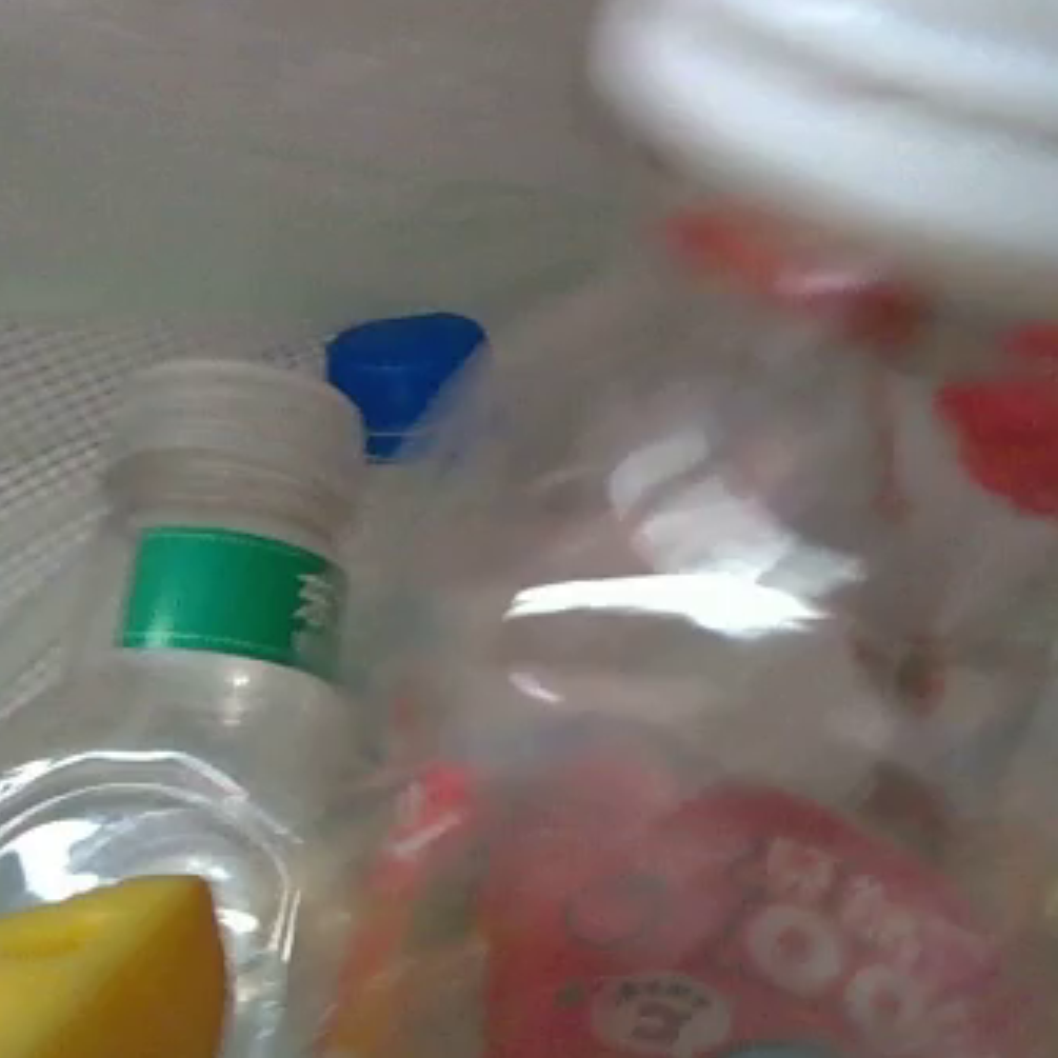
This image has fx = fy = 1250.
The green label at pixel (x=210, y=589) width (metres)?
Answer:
roughly 0.019 m
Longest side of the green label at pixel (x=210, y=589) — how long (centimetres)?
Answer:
roughly 3.1 cm
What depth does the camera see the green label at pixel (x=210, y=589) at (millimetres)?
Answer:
roughly 189 mm
